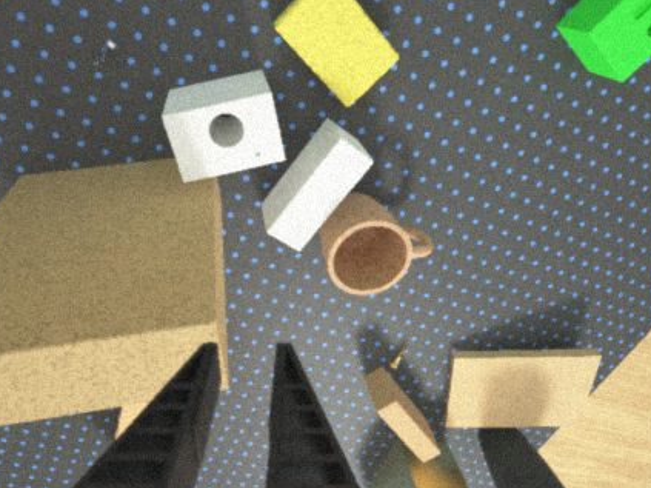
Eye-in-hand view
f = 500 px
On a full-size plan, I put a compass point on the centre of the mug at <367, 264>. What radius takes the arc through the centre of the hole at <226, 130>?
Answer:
16.7 cm.
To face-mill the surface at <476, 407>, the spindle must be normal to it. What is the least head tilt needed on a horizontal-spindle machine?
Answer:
79 degrees.
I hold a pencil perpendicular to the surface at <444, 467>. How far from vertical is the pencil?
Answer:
90 degrees.
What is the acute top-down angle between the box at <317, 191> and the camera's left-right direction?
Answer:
51 degrees.
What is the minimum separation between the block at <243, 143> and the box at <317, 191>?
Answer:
3.2 cm.
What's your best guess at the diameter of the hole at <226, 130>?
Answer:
2.5 cm.
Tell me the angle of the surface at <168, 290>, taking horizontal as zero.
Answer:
90 degrees.
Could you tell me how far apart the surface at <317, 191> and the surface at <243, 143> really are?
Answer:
8.0 cm.
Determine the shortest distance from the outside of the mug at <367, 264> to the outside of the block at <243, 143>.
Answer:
8.4 cm.
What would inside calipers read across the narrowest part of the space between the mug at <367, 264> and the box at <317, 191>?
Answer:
1.3 cm.
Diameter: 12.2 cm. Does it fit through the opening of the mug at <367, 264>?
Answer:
No.
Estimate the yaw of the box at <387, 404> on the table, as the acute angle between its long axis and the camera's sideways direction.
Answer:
58 degrees.
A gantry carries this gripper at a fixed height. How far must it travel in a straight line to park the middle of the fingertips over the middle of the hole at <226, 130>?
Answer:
0.5 cm.
